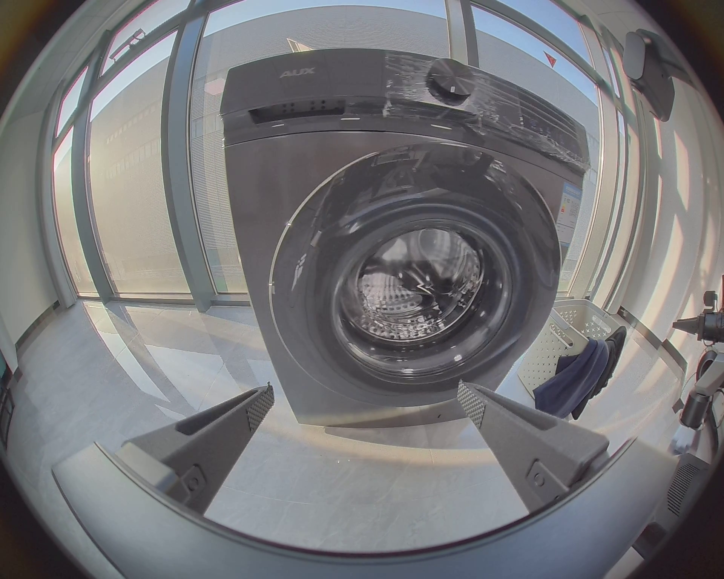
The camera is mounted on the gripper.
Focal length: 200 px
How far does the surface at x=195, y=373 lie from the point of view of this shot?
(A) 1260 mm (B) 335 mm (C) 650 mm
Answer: (C) 650 mm
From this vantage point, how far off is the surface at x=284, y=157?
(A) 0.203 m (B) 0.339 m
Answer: (A) 0.203 m
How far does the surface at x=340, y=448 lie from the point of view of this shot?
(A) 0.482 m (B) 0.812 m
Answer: (A) 0.482 m
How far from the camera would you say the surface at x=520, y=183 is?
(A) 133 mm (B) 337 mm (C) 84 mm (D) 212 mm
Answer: (D) 212 mm
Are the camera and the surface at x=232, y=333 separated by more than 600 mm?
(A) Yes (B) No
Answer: (A) Yes
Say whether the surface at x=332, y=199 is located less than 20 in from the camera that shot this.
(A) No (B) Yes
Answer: (B) Yes
